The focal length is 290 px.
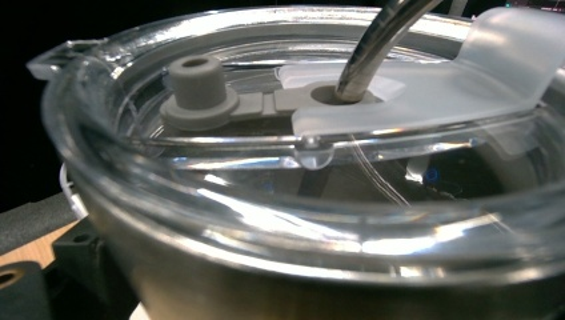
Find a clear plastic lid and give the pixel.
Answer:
(267, 166)

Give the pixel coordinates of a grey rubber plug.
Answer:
(196,91)

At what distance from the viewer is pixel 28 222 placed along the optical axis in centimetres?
129.1
